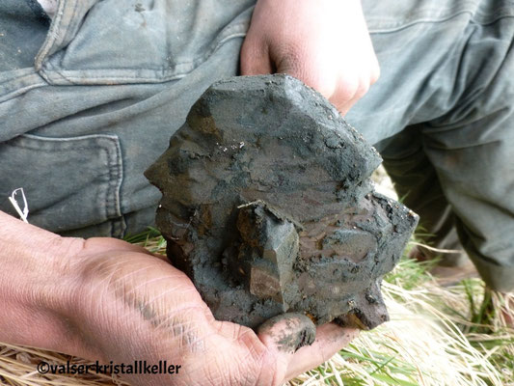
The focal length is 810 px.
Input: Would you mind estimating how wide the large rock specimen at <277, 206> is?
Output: around 5.7 inches
